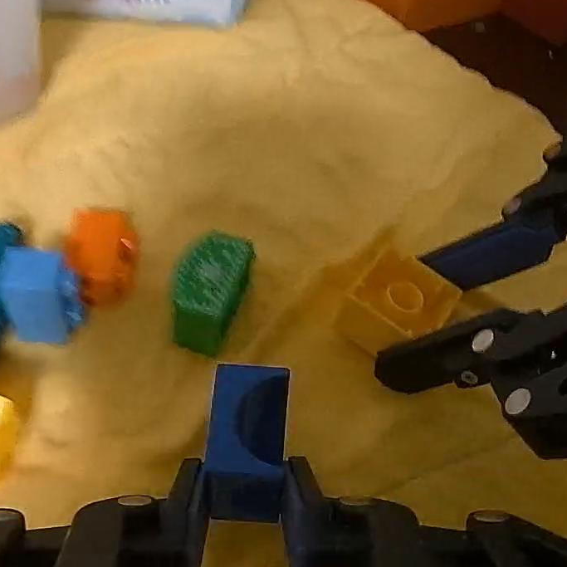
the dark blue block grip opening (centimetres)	1.8
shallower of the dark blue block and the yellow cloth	dark blue block
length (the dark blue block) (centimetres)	3.8
